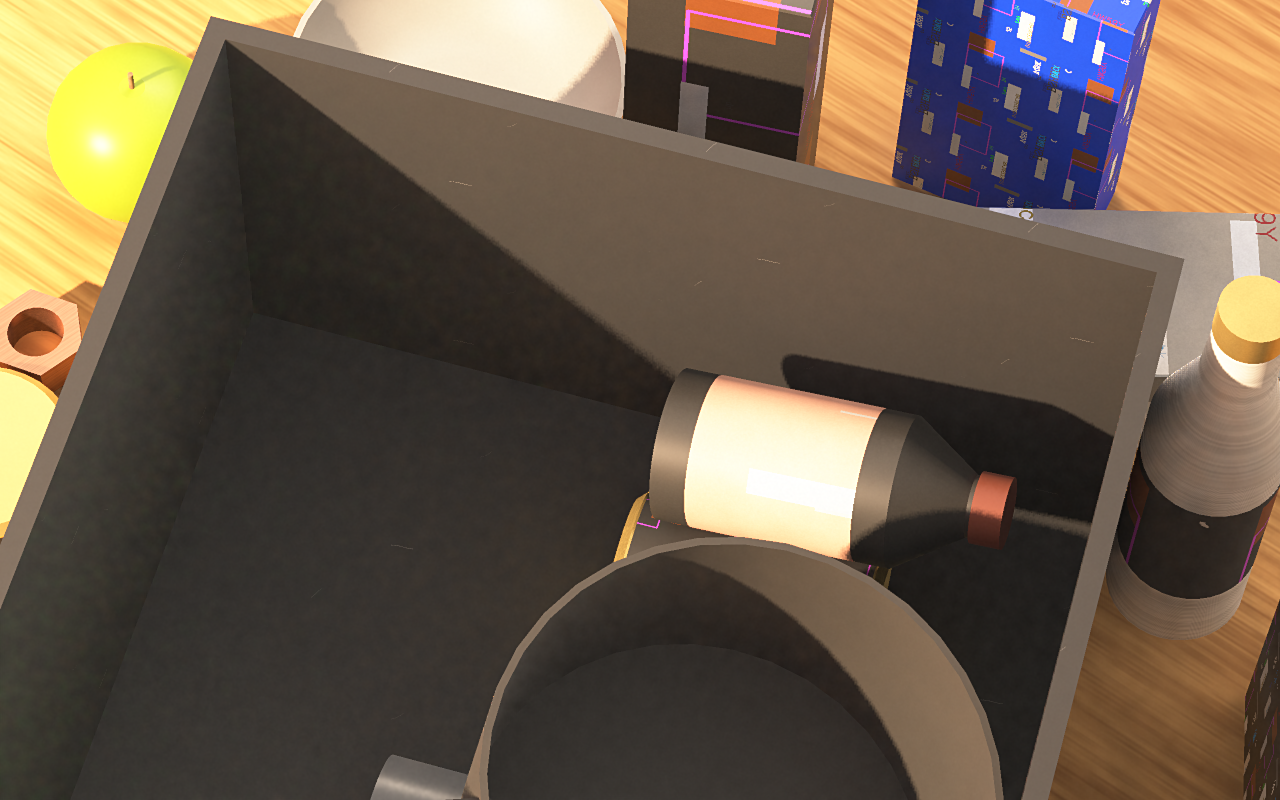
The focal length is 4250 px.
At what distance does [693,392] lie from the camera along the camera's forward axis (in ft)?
5.67

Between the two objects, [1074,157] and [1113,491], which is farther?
[1074,157]

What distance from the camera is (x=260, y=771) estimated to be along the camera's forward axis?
1781mm

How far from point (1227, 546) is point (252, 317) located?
0.45m

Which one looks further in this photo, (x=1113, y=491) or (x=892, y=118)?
(x=892, y=118)

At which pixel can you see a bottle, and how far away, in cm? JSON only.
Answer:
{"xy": [818, 473], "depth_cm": 170.6}

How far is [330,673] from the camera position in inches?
71.03

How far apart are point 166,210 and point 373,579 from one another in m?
0.23

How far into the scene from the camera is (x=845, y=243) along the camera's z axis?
1.70 meters

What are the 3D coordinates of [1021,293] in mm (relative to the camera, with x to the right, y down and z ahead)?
(153, -43, 1699)

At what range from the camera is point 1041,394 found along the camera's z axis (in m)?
1.76

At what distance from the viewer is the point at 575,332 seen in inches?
71.85

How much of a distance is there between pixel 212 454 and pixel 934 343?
328 millimetres

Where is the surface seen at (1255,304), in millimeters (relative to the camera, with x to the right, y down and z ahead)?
(237, -37, 1640)

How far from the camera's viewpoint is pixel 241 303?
1.86 meters

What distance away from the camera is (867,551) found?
5.624ft

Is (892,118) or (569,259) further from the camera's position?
(892,118)

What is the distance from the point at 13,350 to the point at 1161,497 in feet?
1.66
